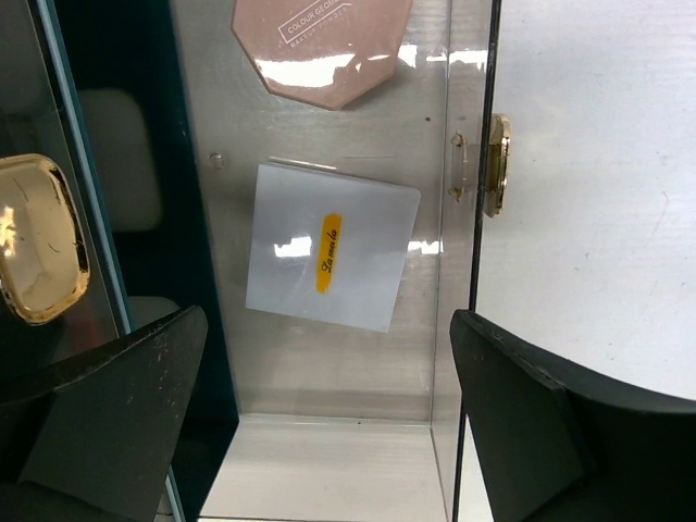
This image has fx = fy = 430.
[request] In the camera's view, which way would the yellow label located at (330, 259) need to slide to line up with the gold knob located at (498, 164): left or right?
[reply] right
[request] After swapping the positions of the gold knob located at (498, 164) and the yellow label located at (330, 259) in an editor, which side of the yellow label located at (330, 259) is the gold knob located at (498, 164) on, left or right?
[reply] left
